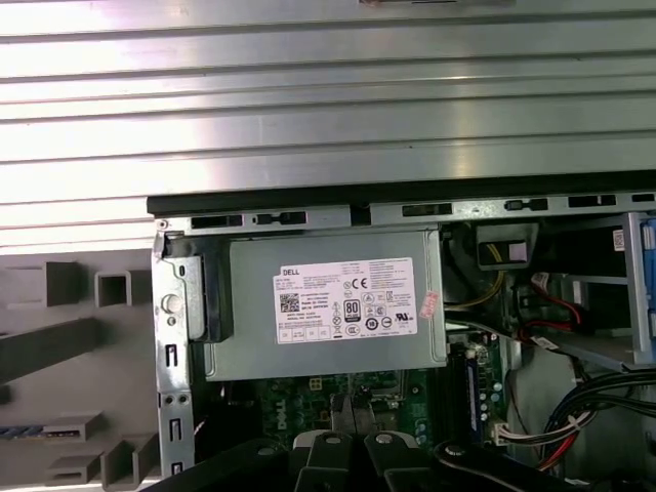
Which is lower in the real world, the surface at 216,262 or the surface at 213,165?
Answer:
surface at 213,165
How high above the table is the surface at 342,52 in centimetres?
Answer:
0.0
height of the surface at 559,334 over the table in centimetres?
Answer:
7.8
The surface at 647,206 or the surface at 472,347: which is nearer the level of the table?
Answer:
surface at 472,347
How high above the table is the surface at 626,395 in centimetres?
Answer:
7.2
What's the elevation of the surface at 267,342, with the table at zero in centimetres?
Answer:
15.5
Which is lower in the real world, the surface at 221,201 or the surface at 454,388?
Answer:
surface at 454,388
